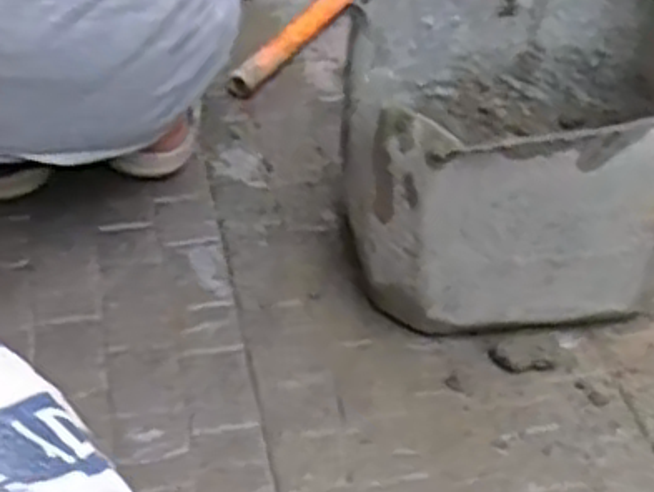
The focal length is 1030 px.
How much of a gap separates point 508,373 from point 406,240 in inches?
5.91

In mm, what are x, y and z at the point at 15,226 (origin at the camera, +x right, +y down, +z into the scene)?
(-300, -18, 990)

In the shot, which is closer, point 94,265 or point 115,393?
point 115,393

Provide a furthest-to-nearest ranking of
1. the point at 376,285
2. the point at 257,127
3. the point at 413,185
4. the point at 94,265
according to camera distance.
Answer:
the point at 257,127 → the point at 94,265 → the point at 376,285 → the point at 413,185

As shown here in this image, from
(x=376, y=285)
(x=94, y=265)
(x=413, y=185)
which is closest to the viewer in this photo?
(x=413, y=185)

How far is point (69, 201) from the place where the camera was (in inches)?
39.82

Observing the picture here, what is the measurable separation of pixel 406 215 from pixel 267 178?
295mm

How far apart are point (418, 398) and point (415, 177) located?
192 millimetres

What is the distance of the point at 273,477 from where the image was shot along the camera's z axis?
78.3 cm

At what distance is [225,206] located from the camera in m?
1.02

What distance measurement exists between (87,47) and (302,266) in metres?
0.28

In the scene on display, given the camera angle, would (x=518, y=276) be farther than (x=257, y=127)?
No

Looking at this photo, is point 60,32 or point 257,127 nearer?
point 60,32

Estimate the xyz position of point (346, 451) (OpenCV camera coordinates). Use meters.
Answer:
(0.016, 0.162, 0.807)

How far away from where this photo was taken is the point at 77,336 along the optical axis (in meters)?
0.88

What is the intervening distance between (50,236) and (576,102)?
0.52m

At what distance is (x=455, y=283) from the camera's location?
2.757 feet

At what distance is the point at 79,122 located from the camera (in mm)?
859

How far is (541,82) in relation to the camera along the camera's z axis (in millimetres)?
999

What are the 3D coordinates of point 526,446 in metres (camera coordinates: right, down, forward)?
(0.157, 0.158, 0.808)

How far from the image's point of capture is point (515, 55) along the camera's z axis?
38.70 inches

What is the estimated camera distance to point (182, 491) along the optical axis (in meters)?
0.77

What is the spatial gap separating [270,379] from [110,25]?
313 millimetres
